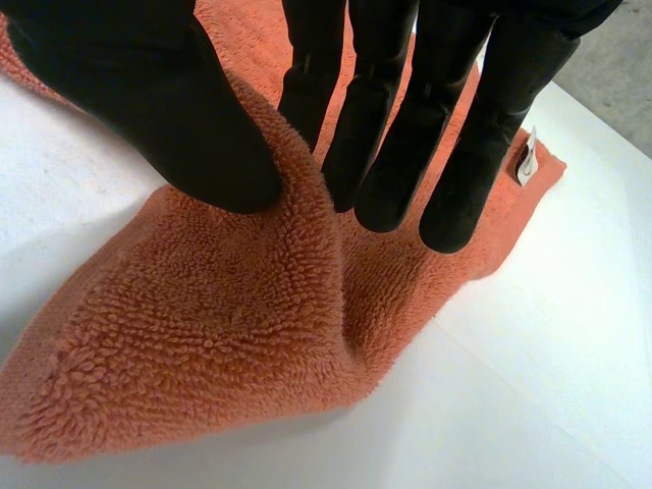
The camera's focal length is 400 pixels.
What's the depth to the table @ (530,398), in cm? Digits only. (Use can't see it if it's out of view.)
Answer:
17.1
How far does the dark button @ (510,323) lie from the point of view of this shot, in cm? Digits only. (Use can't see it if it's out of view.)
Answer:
can't see it
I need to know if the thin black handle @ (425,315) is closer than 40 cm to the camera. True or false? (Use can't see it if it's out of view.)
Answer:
can't see it
In this image, is pixel (458,345) over 38 cm away from the camera? True or false?
Answer:
False.
